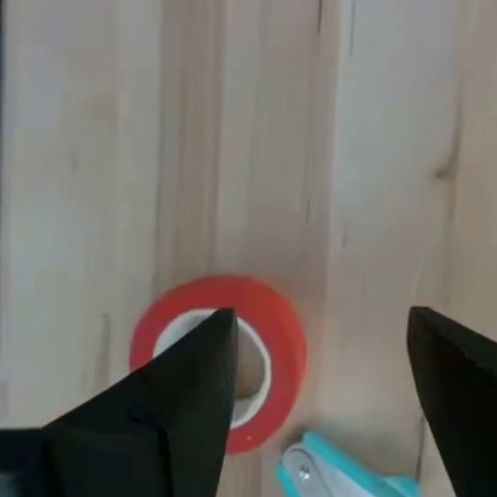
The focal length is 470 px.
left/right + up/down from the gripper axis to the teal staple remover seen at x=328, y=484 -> You'd move 0.1 inches right and 3.3 inches down.
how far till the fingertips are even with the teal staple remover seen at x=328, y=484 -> Around 1.4 inches to go.
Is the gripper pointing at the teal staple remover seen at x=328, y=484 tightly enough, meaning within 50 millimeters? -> No.
